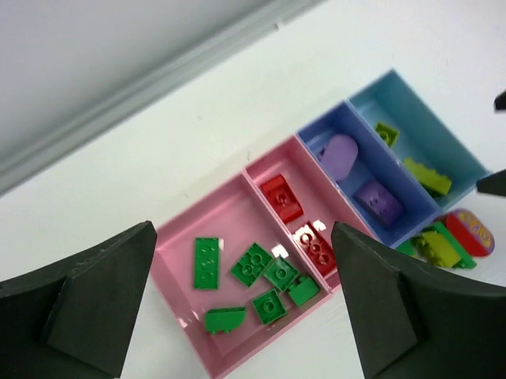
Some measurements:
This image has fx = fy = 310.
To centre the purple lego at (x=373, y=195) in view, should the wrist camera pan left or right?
right

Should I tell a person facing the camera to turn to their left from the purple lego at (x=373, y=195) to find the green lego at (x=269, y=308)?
no

